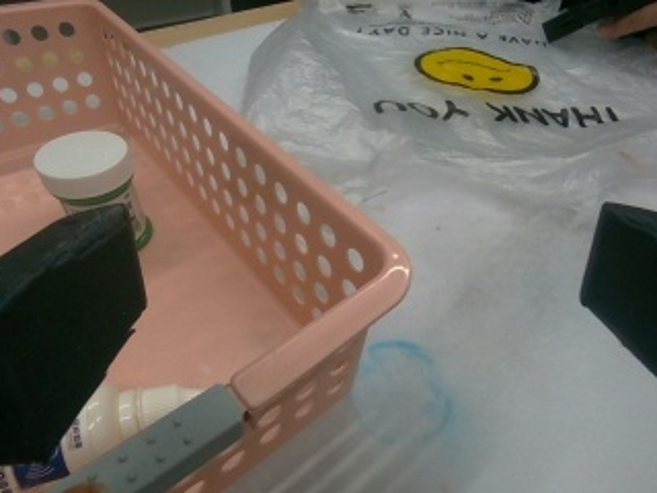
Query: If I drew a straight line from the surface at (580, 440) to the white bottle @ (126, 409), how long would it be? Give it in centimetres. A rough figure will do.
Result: 18 cm
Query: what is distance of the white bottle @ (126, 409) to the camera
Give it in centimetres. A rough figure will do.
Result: 16 cm
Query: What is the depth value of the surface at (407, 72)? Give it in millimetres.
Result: 406 mm
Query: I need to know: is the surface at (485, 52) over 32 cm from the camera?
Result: yes
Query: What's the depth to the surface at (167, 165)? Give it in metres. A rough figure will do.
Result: 0.28 m
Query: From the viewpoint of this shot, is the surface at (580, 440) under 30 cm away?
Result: yes
